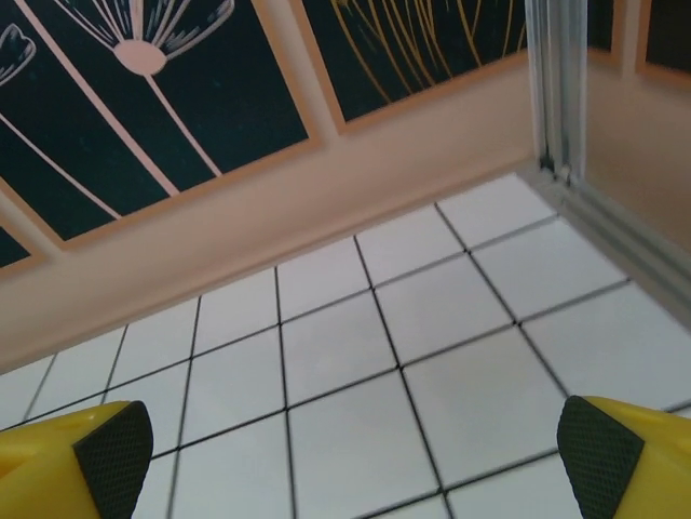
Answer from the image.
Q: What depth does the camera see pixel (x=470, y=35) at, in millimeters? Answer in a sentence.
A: Along the camera's viewing axis, pixel (x=470, y=35) is 435 millimeters out.
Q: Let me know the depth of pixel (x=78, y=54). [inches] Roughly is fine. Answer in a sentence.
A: Seen from the camera, pixel (x=78, y=54) lies at a depth of 15 inches.
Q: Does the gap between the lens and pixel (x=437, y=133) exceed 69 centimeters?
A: No.
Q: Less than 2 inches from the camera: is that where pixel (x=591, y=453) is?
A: No.
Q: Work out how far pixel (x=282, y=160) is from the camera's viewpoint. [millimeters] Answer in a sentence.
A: The estimated depth of pixel (x=282, y=160) from the camera is 477 millimeters.
